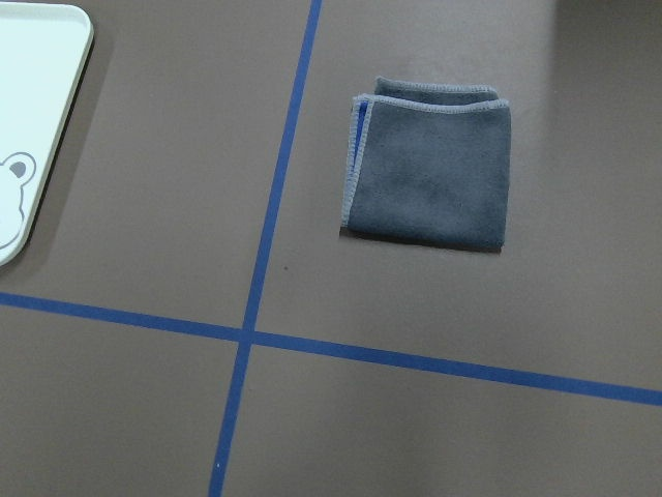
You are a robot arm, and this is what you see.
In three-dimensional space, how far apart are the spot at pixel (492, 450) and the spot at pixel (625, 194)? 219 mm
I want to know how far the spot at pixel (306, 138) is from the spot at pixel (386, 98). 74 mm
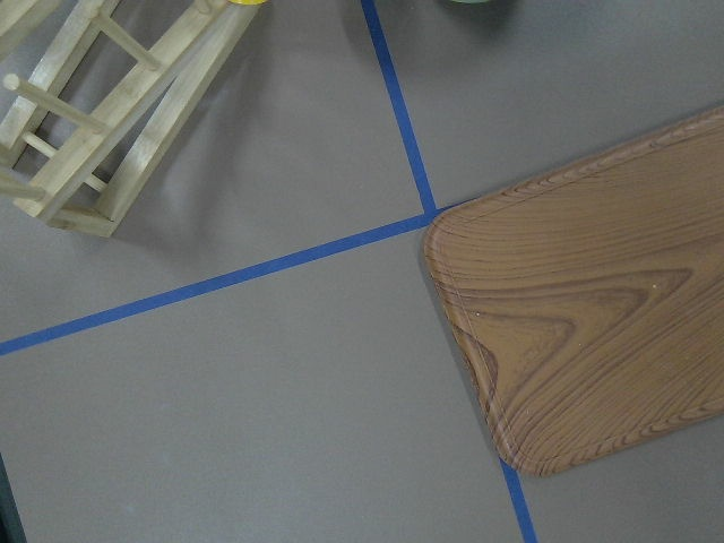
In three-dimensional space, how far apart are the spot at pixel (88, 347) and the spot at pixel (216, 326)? 108 mm
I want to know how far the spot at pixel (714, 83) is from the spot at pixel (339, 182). 297 mm
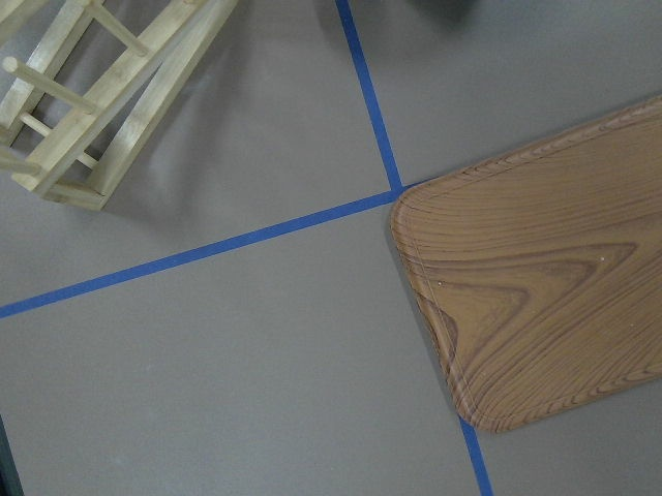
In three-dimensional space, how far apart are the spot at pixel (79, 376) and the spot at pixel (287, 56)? 335 mm
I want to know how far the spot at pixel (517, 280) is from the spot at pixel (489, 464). 158 mm
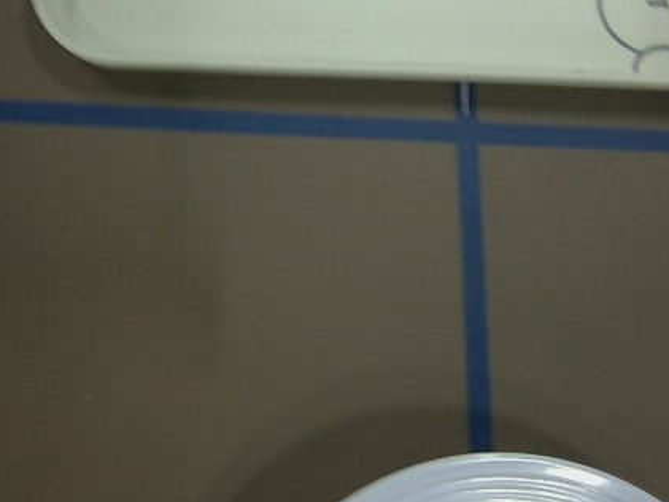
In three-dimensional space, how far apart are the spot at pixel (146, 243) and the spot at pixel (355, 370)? 90 mm
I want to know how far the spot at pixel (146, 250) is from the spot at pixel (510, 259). 138 mm
